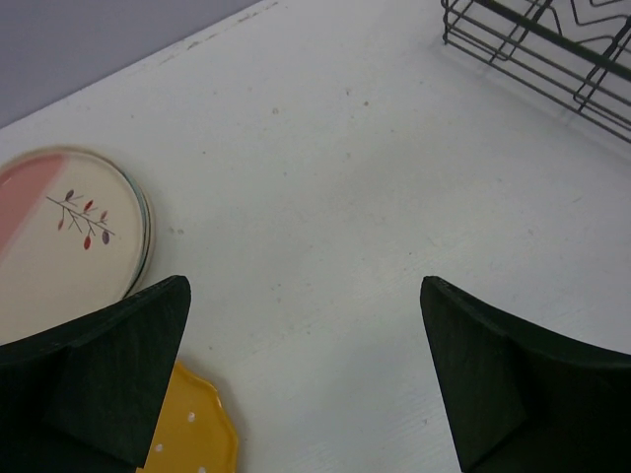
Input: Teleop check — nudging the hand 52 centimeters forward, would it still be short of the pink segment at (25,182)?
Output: no
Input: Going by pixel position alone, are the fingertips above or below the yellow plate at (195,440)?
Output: The fingertips appear above the yellow plate at (195,440) in the image.
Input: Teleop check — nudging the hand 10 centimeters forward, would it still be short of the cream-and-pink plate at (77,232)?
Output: yes
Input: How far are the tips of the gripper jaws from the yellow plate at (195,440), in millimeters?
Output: Looks like 295 millimeters.
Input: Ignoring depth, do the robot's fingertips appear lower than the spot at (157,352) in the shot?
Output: No.
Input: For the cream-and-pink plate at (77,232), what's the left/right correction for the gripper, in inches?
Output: Estimate: 9.5 inches to the left.
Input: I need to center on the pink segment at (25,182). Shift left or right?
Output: Going by the photo, left.
